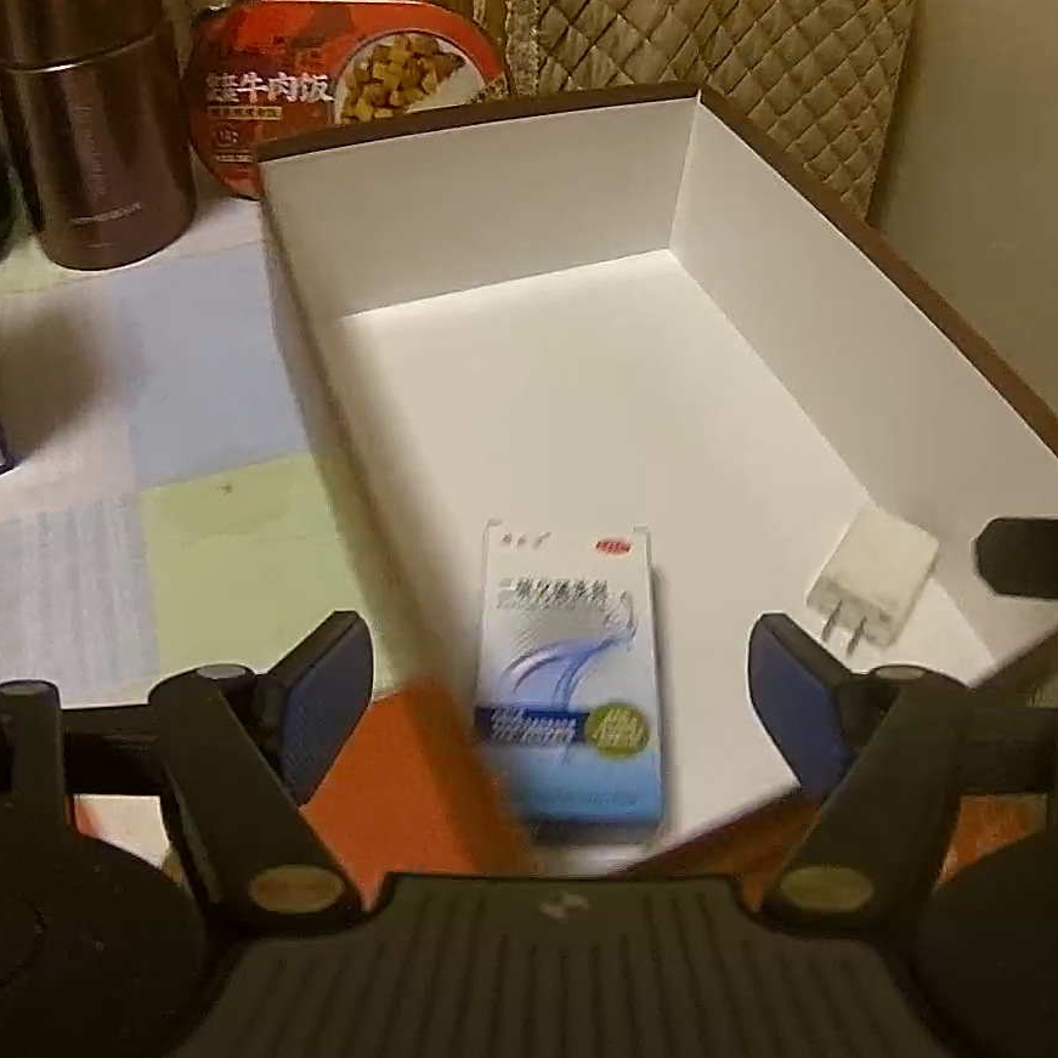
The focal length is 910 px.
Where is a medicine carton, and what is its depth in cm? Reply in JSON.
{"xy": [573, 692], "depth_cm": 30.0}
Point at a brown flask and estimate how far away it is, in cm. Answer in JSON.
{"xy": [91, 95], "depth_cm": 42.7}
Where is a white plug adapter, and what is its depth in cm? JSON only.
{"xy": [871, 583], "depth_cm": 36.2}
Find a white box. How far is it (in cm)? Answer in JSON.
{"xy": [844, 320], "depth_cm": 41.2}
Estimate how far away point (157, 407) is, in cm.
42.5
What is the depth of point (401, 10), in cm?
49.1
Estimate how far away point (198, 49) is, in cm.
49.7
